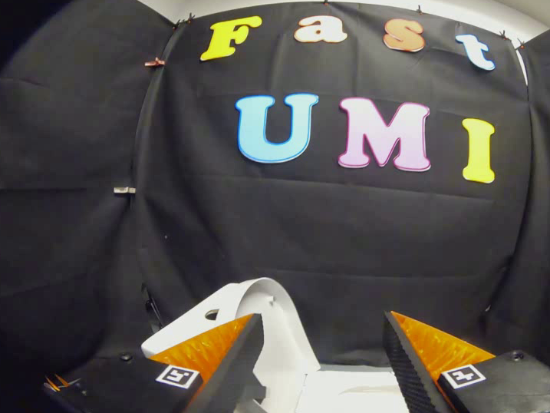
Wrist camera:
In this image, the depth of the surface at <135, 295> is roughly 1.037 m.
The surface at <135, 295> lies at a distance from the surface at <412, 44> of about 1.826 m.
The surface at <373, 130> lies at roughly 0.797 m from the camera.
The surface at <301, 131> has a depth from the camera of 0.862 m.
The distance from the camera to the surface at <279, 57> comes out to 0.894 m.
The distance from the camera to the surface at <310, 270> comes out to 0.874 m.
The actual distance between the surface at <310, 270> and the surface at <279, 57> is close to 0.996 m.
